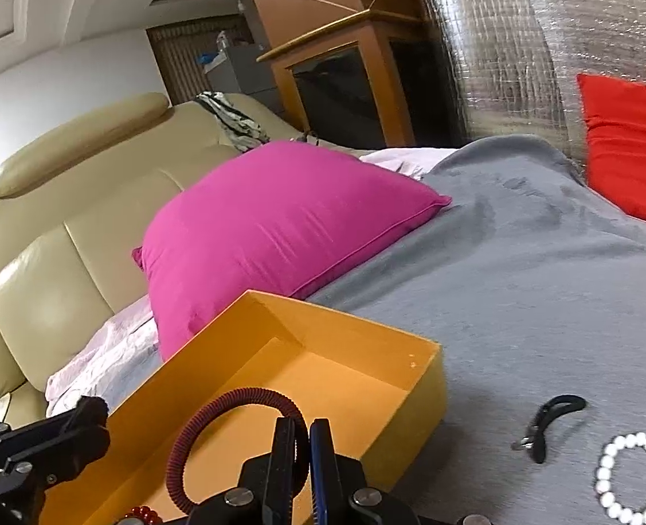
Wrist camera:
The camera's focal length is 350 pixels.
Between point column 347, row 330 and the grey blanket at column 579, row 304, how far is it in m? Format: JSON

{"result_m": 0.243}

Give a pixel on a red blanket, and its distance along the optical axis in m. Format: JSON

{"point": null, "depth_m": null}

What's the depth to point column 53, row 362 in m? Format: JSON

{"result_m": 0.484}

